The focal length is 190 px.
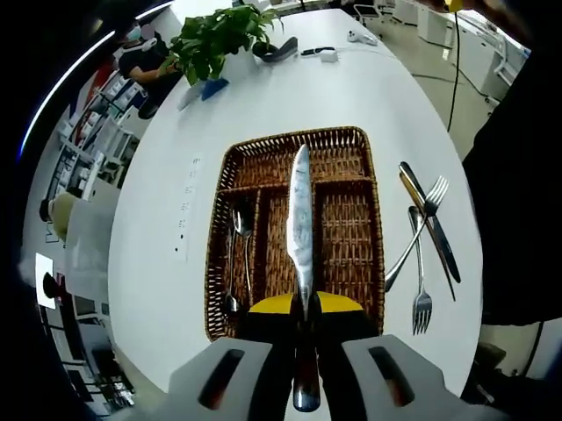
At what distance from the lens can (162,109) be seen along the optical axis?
2.223 feet

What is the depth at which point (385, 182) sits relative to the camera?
0.900 feet

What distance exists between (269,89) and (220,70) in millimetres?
194

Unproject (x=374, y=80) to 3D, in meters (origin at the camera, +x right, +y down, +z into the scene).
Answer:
(0.194, -0.351, 0.353)

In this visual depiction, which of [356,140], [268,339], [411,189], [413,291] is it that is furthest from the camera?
[356,140]

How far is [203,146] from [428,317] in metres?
0.599

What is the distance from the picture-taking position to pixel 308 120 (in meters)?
0.351

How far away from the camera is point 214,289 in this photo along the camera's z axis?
0.870 feet

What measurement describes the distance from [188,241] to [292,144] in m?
0.287

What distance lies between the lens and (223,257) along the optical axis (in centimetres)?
29.6

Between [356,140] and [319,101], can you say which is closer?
[356,140]

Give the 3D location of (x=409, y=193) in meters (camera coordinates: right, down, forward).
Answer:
(0.178, -0.037, 0.260)

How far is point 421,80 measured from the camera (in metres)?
1.214

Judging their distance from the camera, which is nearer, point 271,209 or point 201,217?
point 271,209

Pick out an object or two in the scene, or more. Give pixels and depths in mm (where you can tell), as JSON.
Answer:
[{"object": "brown wicker tray", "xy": [351, 220], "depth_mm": 266}, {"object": "knife", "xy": [300, 228], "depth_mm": 127}, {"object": "white table", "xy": [281, 96], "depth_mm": 403}, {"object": "forks", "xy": [420, 262], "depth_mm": 224}, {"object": "plant", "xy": [210, 39]}]

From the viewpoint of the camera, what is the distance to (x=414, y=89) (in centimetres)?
31.9

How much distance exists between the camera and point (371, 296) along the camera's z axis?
22.6 cm

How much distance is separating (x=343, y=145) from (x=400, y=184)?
0.389 feet
